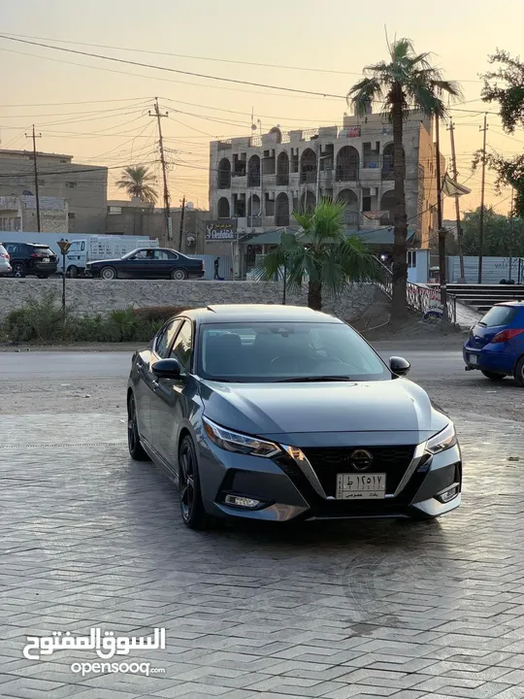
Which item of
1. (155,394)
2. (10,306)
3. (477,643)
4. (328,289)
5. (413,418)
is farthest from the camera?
(10,306)

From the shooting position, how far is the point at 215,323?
27.7ft

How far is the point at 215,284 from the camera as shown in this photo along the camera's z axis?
43.4 m

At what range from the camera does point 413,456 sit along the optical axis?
6711 mm

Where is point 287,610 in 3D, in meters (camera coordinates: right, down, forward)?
(0.14, 1.38, 5.51)

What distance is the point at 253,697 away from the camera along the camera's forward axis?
169 inches

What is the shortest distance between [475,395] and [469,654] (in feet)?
40.6

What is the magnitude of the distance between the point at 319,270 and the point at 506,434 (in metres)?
20.1

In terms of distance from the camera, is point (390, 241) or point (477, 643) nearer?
point (477, 643)

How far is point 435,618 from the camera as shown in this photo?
5.38 meters

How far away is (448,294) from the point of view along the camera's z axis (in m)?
41.2

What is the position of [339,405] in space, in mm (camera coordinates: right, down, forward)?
(521, 377, 7004)

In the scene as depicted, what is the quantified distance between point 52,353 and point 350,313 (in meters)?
17.3

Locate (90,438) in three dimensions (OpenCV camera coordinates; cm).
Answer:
(-194, 101, 1177)

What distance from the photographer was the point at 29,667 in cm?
463

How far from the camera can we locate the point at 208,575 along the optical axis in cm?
617

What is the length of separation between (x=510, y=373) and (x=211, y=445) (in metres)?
12.7

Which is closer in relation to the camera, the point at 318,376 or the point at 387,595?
the point at 387,595

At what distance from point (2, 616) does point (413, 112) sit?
38697 millimetres

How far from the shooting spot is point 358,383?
304 inches

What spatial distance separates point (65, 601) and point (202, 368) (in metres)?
2.73

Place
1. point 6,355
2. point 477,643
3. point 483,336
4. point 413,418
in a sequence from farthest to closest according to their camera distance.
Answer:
point 6,355 > point 483,336 > point 413,418 > point 477,643

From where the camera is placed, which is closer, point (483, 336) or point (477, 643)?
point (477, 643)
